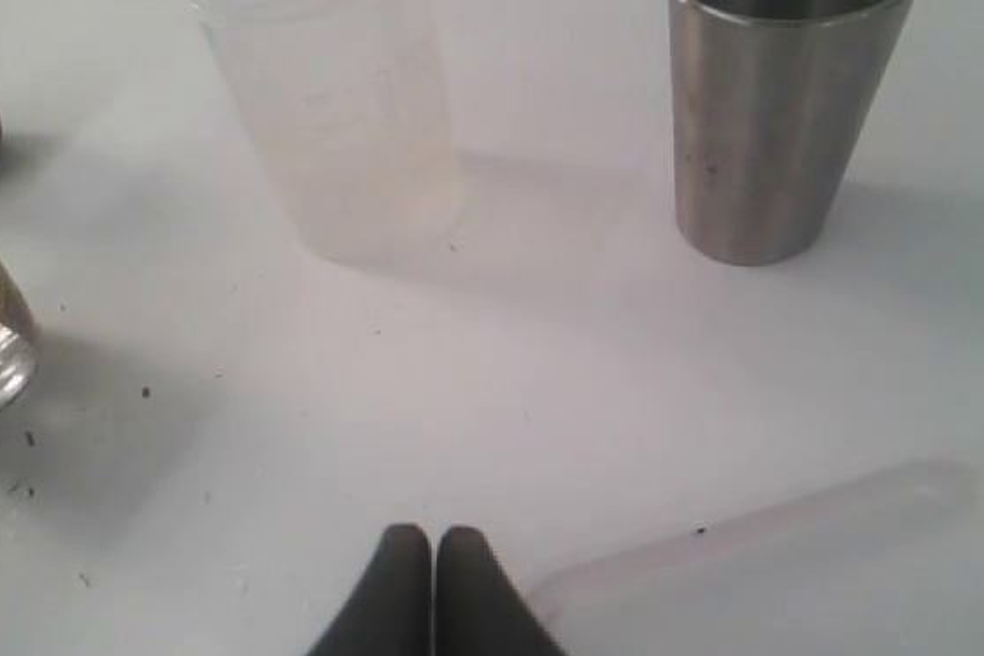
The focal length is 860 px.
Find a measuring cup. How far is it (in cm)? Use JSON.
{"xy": [335, 79], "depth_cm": 33.2}
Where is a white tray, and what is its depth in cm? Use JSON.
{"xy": [795, 644], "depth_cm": 27.3}
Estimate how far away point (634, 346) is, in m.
0.356
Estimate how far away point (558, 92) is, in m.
0.471
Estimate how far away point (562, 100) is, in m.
0.465
